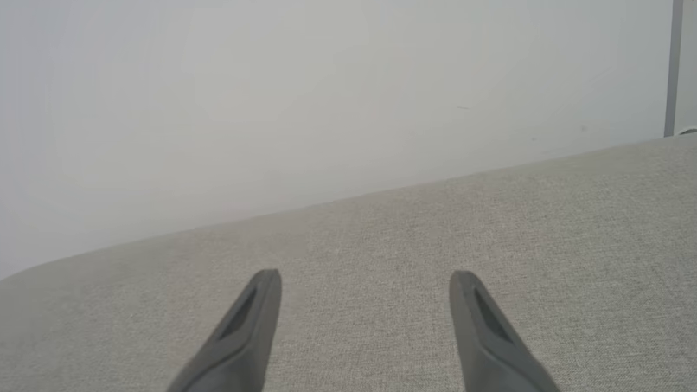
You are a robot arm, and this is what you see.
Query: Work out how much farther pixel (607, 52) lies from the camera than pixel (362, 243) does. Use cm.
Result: 15.1 cm
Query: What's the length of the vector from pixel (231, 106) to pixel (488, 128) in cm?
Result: 35.5 cm
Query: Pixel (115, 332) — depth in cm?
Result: 35.8 cm
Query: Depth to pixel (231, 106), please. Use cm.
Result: 61.6 cm
